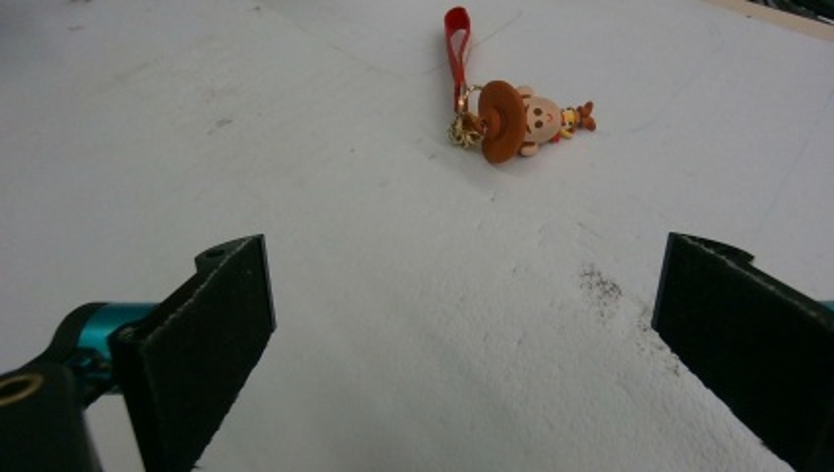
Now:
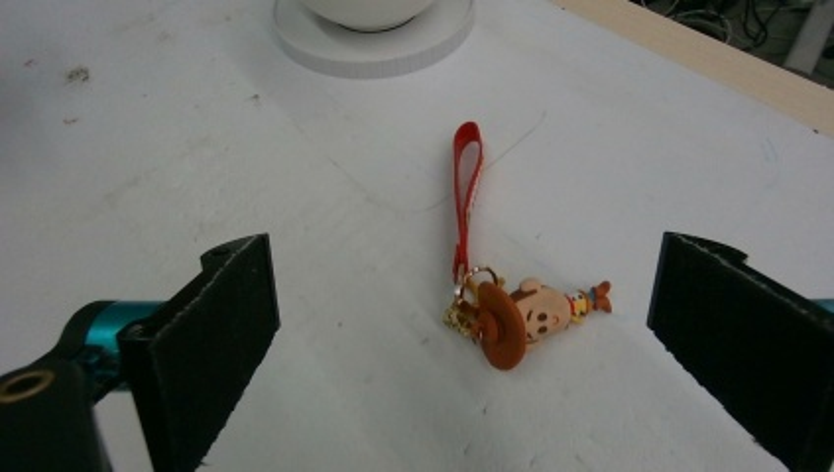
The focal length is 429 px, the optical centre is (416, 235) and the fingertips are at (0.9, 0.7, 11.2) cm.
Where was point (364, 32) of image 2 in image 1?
out of view
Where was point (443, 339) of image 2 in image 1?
[449, 154]
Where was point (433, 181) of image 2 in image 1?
[428, 56]
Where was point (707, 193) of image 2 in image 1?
[664, 57]
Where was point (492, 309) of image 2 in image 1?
[495, 105]
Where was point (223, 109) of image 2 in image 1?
[226, 16]
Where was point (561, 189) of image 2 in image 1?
[541, 56]
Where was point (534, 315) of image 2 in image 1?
[530, 109]
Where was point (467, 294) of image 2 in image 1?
[469, 106]
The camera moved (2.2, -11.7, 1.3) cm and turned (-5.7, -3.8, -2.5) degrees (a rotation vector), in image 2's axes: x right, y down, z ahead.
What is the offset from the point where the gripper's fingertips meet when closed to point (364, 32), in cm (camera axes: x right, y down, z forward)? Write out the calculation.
Same point in image 1: out of view, so can't triangulate
Depth: about 32.2 cm
Right of the camera = (x - centre x) * depth / focal length = (364 - 416) * 32.2 / 429 = -3.9 cm
Down from the camera = (y - centre y) * depth / focal length = (32 - 235) * 32.2 / 429 = -15.2 cm
From the fingertips = (right, down, depth) - fingertips = (-3.9, -15.2, 32.2) - (0.9, 0.7, 11.2) = (-4.8, -15.9, 21.0) cm
Is that point where the fingertips would close? no
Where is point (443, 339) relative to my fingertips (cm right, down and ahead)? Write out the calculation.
Same point in image 1: (449, 154)
Lens distortion: small
Corrected for the turn = (449, 154) rotated by (5.7, 3.8, 2.5) degrees = (484, 110)
Shift in y = 110 - 339 = -229 px
Pixels from centre = 110 - 235 = -125 px
Depth = (focal length * move down - pixels from centre * move ahead) / shift = (429 * (-11.7) - (-125) * 1.3) / (-229) = (-5019.3 - (-162.5)) / (-229) = -4856.8 / (-229) = 21.2 cm
Right of the camera = (x - centre x) * depth / focal length = (443 - 416) * 21.2 / 429 = 1.3 cm
Down from the camera = (y - centre y) * depth / focal length = (339 - 235) * 21.2 / 429 = 5.1 cm
From the fingertips = (right, down, depth) - fingertips = (1.3, 5.1, 21.2) - (0.9, 0.7, 11.2) = (0.4, 4.4, 10.0) cm
Is that point where the fingertips would close? no
